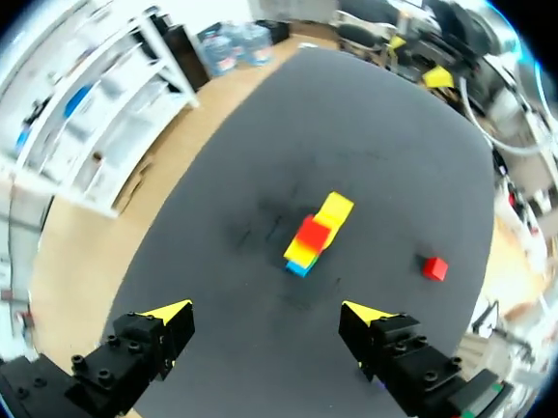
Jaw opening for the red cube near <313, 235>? about 2.9 centimetres
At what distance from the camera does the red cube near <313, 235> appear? about 20.0 centimetres
